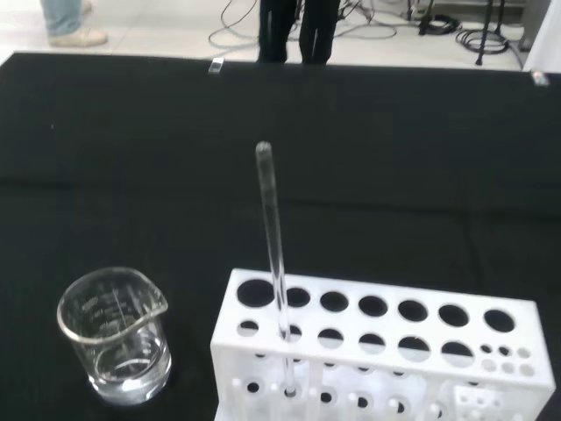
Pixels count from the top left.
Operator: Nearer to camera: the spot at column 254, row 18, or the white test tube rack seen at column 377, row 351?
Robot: white test tube rack seen at column 377, row 351
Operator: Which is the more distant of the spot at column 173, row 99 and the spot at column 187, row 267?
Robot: spot at column 173, row 99
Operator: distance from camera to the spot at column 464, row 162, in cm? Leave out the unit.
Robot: 66.7
